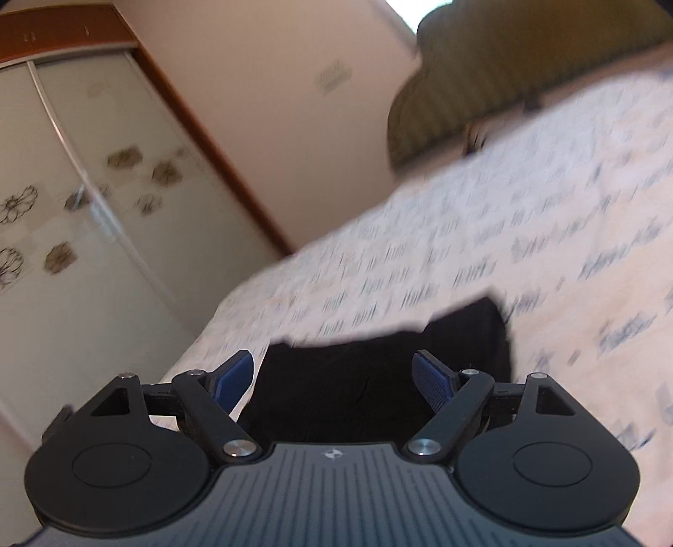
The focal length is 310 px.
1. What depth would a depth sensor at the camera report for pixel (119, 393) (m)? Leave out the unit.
0.072
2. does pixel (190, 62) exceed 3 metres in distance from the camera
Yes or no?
no
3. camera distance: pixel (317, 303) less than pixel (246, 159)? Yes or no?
yes
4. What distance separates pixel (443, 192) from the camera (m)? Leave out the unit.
0.536
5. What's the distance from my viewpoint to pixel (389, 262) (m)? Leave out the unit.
0.434
